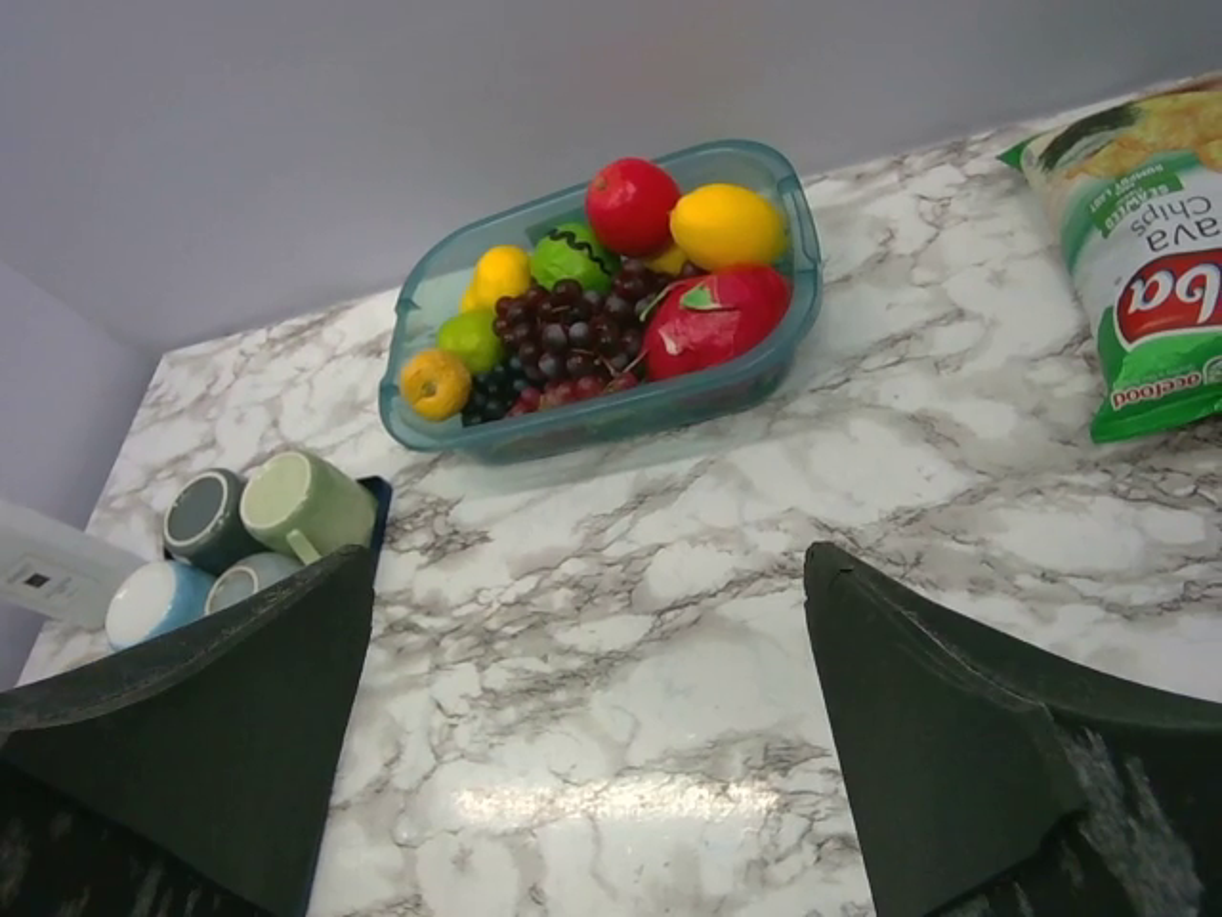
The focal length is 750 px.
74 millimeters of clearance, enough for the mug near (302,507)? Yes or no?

No.

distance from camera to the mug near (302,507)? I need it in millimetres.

About 597 millimeters from the camera.

